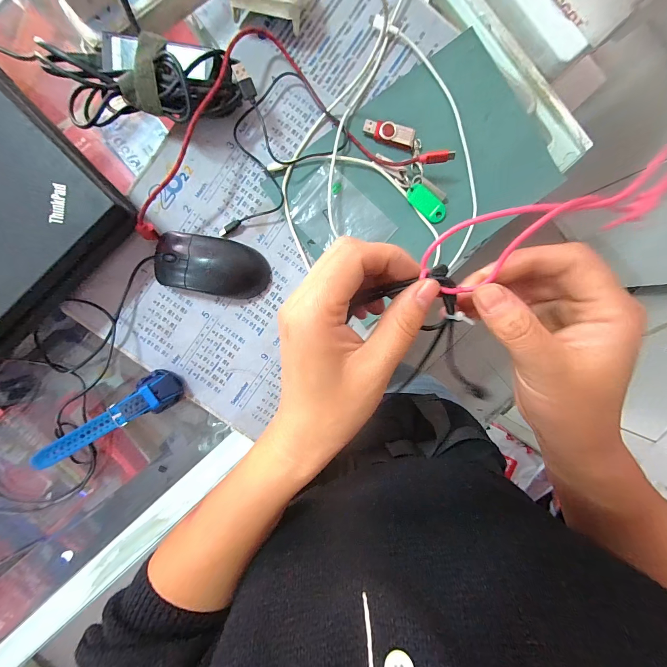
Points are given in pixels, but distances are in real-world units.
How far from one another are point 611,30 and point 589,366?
0.428m

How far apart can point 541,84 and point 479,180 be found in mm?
123

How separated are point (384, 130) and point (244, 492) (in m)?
0.342

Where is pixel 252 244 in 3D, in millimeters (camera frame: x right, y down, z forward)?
(-86, -94, 326)

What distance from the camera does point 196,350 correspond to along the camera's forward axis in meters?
0.335

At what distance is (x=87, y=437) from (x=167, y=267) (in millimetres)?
197

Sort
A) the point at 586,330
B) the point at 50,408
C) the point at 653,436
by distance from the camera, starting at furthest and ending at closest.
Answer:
the point at 653,436 → the point at 50,408 → the point at 586,330

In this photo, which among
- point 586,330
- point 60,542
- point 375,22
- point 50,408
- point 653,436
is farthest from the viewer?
point 653,436

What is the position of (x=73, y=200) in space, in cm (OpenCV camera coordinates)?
(-21.9, -11.2, 25.7)

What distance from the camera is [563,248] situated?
14.3 centimetres

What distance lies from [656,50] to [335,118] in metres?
0.864

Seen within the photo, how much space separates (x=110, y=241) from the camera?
0.291m

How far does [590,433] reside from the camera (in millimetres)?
152

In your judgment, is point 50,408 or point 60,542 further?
point 60,542

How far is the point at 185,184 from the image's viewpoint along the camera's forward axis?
1.043 feet

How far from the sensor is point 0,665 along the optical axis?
0.359 meters

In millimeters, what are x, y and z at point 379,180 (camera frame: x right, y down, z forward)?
(48, -160, 321)

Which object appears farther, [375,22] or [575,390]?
[375,22]

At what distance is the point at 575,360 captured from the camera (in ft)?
0.475

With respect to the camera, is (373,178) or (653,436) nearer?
(373,178)

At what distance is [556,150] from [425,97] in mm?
155

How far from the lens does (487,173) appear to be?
32.6 centimetres

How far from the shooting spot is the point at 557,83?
2.551 ft
